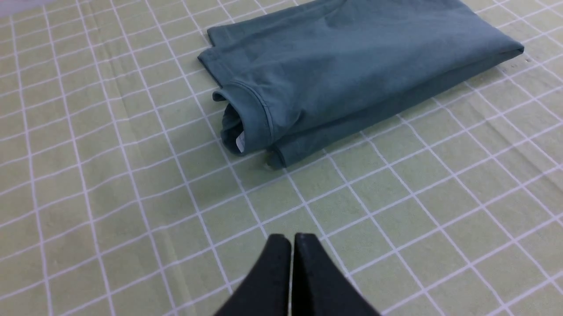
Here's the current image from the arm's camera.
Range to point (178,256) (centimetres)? 35.6 centimetres from the camera.
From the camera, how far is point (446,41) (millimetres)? It's about 430 millimetres away.
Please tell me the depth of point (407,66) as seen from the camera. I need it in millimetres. 411 millimetres or so.
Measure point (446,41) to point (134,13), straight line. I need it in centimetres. 42.7 centimetres
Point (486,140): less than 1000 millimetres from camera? yep
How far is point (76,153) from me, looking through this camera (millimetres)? 432 millimetres from the camera.
